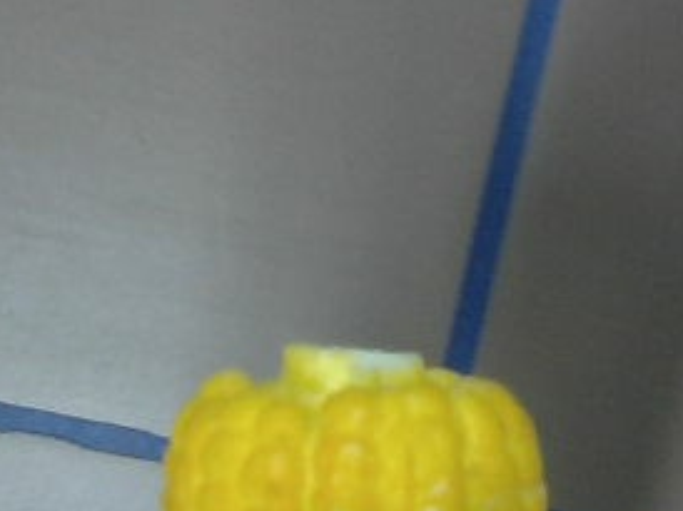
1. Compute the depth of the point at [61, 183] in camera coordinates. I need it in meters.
roughly 0.372 m
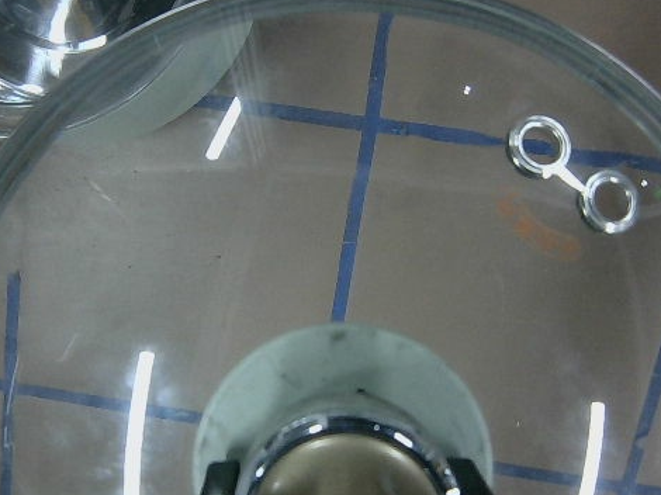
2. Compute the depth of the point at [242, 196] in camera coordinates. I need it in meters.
roughly 0.454 m
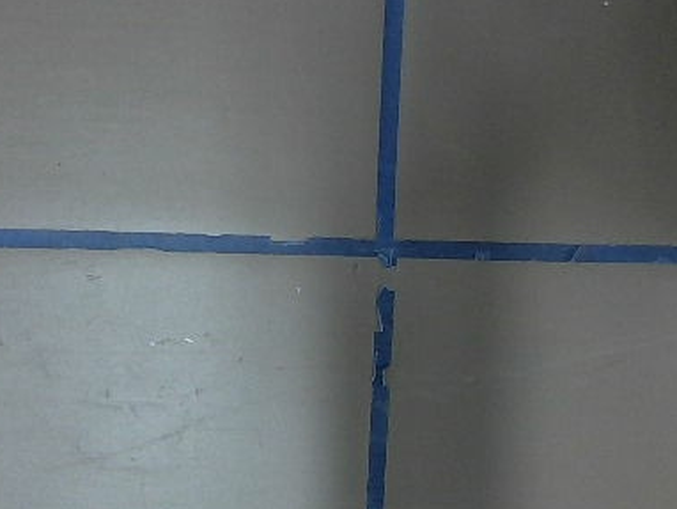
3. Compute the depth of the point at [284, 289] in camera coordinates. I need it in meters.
roughly 0.443 m
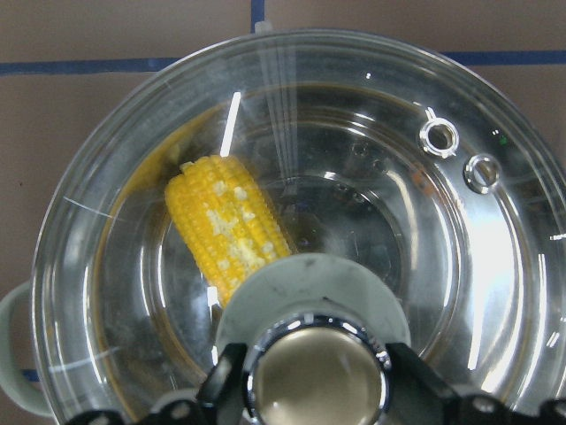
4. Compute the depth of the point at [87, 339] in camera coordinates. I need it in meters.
roughly 0.193 m
